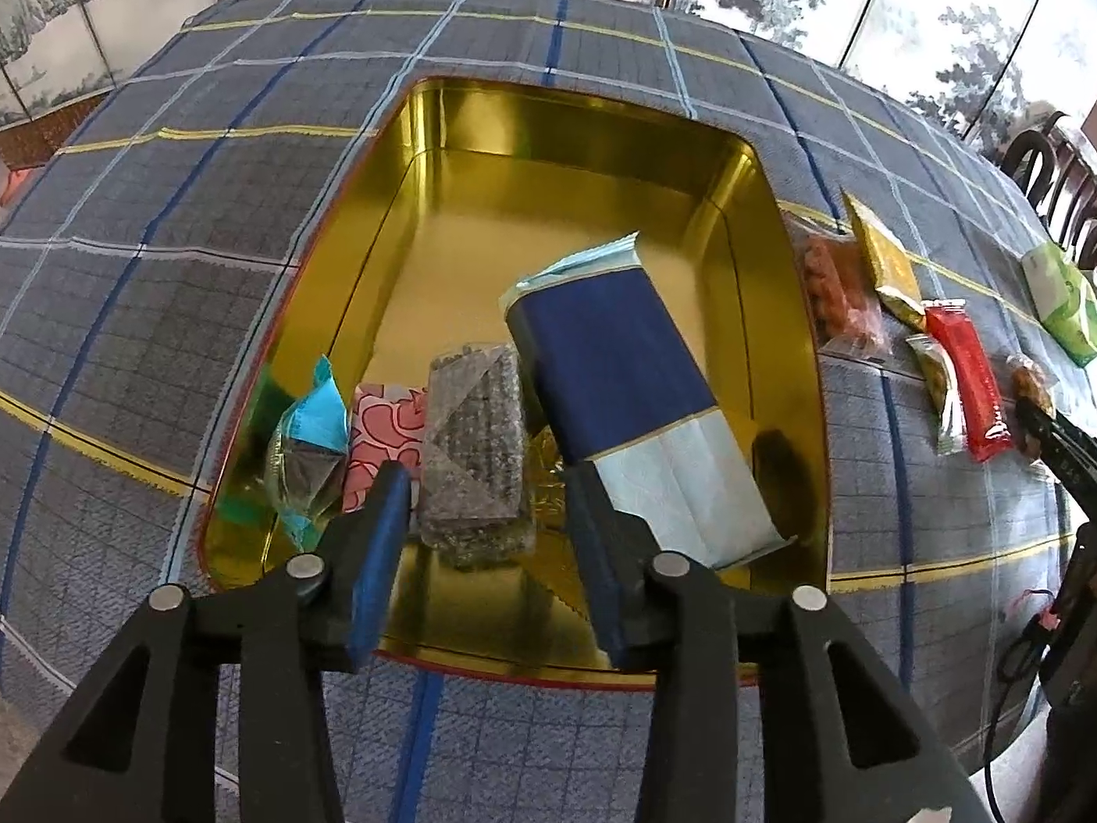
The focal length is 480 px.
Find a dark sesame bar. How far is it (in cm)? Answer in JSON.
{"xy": [475, 454], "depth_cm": 12.4}
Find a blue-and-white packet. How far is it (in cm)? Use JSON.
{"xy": [616, 368], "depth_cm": 14.6}
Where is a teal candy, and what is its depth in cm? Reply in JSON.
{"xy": [308, 438], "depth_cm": 13.1}
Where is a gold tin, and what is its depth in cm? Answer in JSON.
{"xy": [569, 165], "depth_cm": 24.4}
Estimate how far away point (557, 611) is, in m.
0.141
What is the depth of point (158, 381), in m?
0.176
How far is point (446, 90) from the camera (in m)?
0.212
